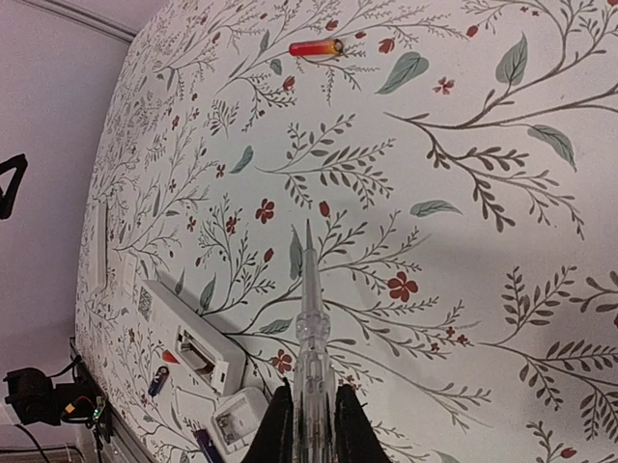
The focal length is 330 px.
I'd like to know the distance between the white remote control seen at 184,338 and the spot at 85,297. A rough figure will do. Reply in plain English.
As the crow flies, the white remote control seen at 184,338 to the spot at 85,297 is 42 centimetres.
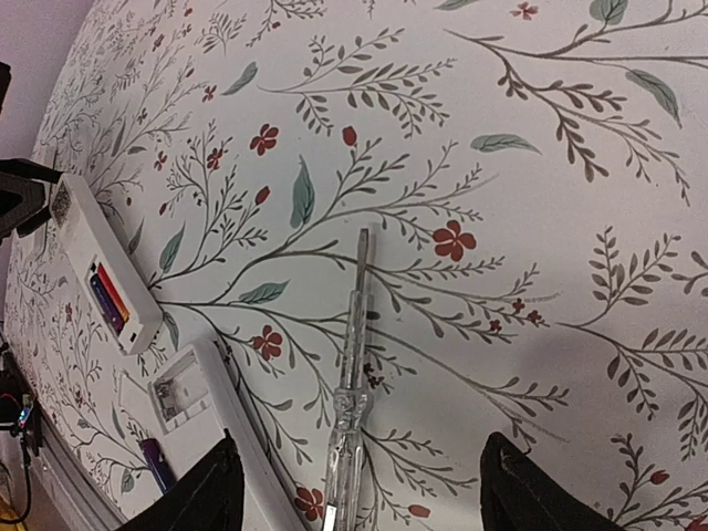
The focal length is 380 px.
I'd like to know the distance between the spot at 415,30 and the spot at 240,479. A rough figure will do. Reply in plain English.
As the crow flies, the spot at 415,30 to the spot at 240,479 is 18 centimetres.
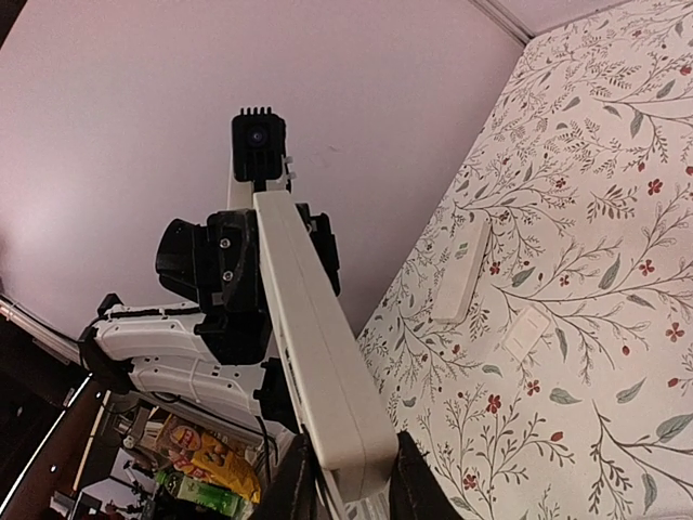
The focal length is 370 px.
I'd like to know the distance between the remote seen at 462,273 and the spot at 487,304. A rough figure will do. Reply in plain English.
As the crow flies, the remote seen at 462,273 to the spot at 487,304 is 6 centimetres.
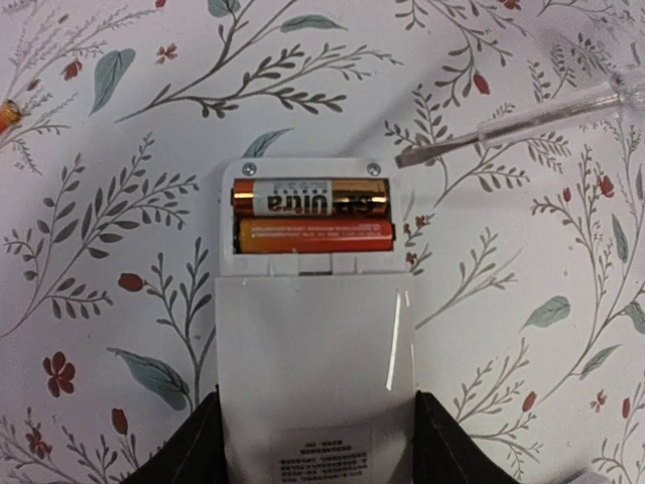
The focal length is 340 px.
I'd like to know the distance between the white remote control seen at 313,344 and the spot at 487,318. A rough figure will do. Reply in plain English.
As the crow flies, the white remote control seen at 313,344 to the spot at 487,318 is 6 centimetres.
